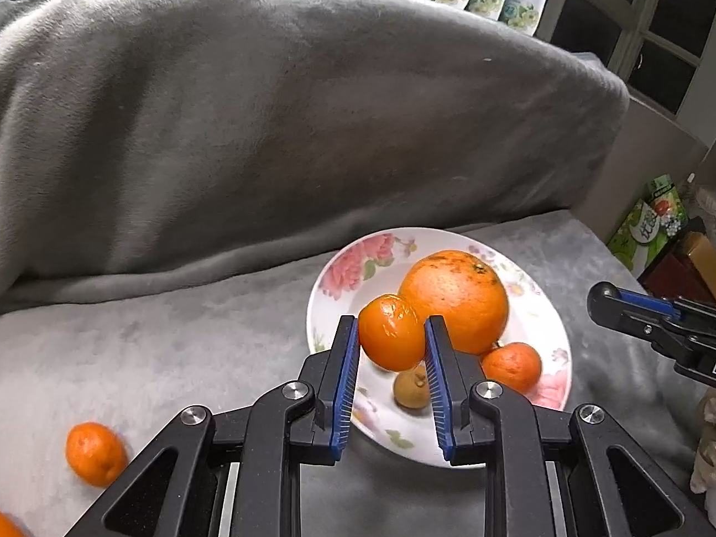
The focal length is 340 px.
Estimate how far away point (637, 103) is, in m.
0.359
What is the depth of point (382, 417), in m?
0.158
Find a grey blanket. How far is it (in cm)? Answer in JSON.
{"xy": [191, 119], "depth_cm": 15.1}
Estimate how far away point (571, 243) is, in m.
0.358
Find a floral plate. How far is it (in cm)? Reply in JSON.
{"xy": [369, 268], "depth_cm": 23.7}
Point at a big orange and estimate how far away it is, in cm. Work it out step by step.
Location: (455, 286)
Edge pixels: (417, 261), (502, 332)
Size in the image = √((502 - 417)² + (332 - 261)²) = 111 px
Physical size ≈ 6.8 cm
Distance = focal length × physical size / size in the image = 340 × 6.8 / 111 = 20.8 cm
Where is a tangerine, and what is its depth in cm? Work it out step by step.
Location: (391, 330)
Edge pixels: (371, 301), (411, 367)
Size in the image = √((411 - 371)² + (367 - 301)²) = 77 px
Physical size ≈ 2.7 cm
Distance = focal length × physical size / size in the image = 340 × 2.7 / 77 = 11.9 cm
